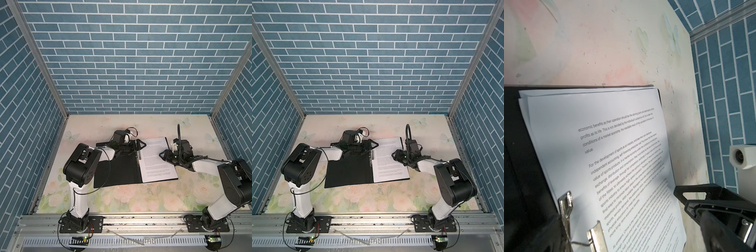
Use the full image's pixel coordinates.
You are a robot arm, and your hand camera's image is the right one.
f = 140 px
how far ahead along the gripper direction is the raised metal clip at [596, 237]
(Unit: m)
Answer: 0.017
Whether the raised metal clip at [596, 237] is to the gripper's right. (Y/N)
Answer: N
